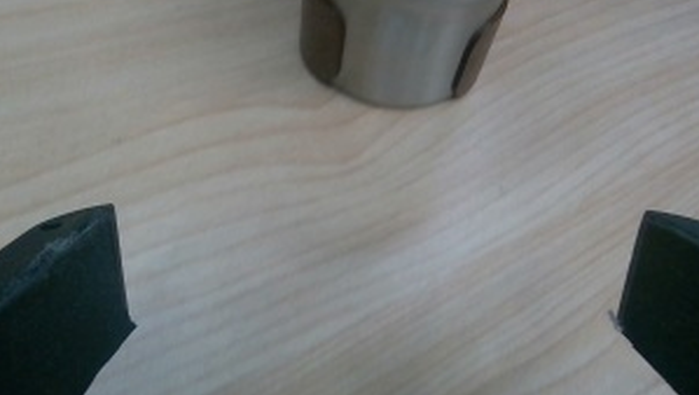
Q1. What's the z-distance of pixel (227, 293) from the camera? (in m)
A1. 0.136 m.

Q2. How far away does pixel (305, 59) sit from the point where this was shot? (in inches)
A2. 7.2 in.

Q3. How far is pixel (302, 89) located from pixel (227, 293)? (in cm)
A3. 8.1 cm.

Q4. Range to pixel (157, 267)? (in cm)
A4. 13.7 cm.

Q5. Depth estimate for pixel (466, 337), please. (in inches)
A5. 5.4 in.

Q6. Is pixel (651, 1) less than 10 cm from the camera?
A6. No.

